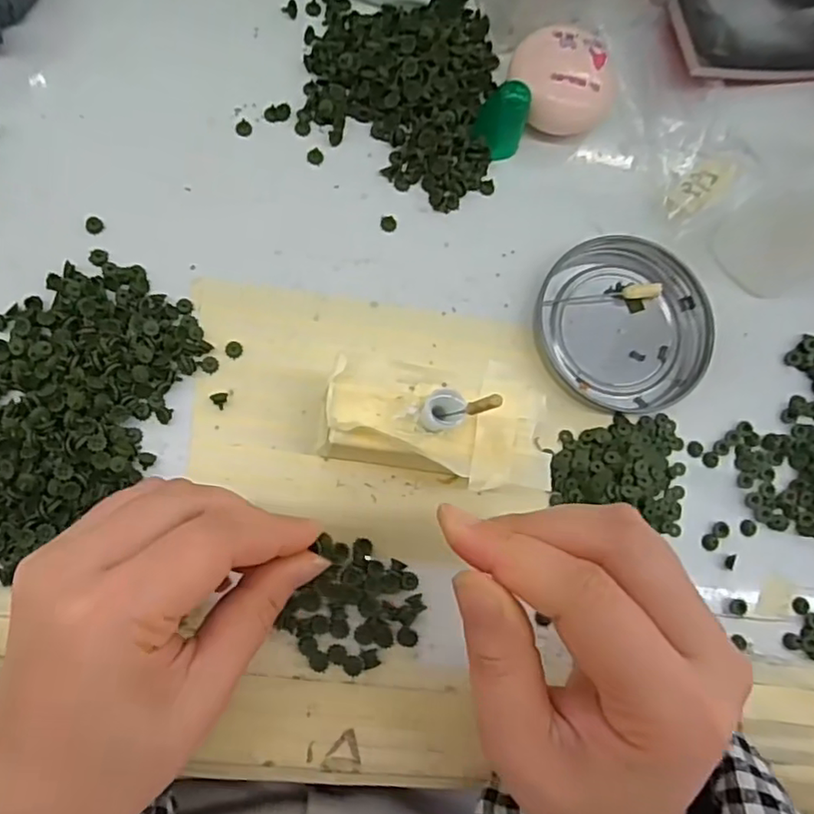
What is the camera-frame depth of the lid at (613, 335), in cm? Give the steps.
Edges: (533, 324), (714, 324)
True size across the line of sight ~ 8.1 cm
Size in pixels = 714 - 533 = 181 px
Focal length ~ 620 px
Distance from the camera = focal length * true size / size in pixels = 620 * 8.1 / 181 = 27.7 cm
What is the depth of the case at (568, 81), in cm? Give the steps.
Edges: (561, 24), (561, 138)
True size across the line of sight ~ 5.1 cm
Size in pixels = 138 - 24 = 114 px
Distance from the camera = focal length * true size / size in pixels = 620 * 5.1 / 114 = 27.7 cm
